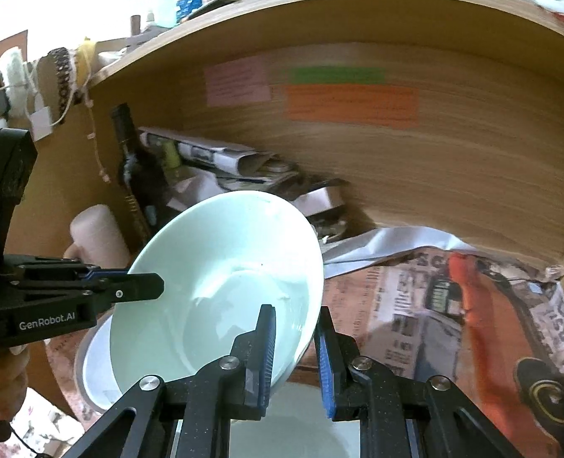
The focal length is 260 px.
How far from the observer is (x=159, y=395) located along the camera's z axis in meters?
0.06

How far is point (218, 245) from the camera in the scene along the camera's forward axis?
18.3cm

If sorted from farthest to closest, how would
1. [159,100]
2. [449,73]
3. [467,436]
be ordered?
[159,100] → [449,73] → [467,436]

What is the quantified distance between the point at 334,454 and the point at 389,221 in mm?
358

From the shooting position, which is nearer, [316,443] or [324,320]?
[324,320]

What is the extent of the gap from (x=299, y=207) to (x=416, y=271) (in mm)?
205

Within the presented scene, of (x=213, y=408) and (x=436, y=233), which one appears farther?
(x=436, y=233)

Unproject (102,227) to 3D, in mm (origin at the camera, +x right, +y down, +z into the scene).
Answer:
(-274, -9, 328)

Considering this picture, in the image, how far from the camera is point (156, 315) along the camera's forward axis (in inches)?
6.48

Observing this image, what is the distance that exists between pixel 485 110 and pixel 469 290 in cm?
26.3

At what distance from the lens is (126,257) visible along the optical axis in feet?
1.25

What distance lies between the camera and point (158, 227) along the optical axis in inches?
13.78

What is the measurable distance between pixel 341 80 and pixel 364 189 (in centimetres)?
18.0

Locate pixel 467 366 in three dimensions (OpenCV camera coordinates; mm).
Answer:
(210, 151, 206)

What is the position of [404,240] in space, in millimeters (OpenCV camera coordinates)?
(196, 16, 383)

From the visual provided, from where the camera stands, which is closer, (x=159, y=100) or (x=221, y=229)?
(x=221, y=229)

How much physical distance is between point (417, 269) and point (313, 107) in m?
0.30

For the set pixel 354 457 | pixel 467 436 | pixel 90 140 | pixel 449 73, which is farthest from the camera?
pixel 90 140

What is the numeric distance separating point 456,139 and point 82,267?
17.73 inches

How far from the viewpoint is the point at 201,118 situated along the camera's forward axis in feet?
1.61

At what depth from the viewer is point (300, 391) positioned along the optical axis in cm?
19.0

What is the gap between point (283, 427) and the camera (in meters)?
0.18

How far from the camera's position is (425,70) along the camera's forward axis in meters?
0.27
